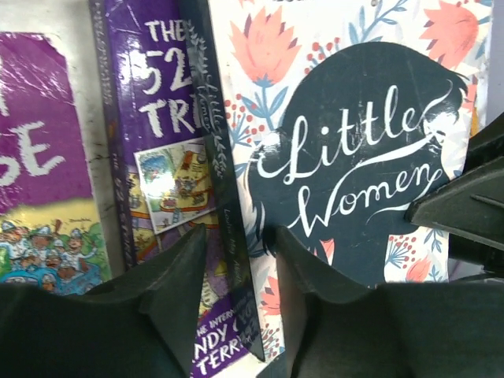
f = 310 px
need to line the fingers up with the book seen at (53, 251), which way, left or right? Left.
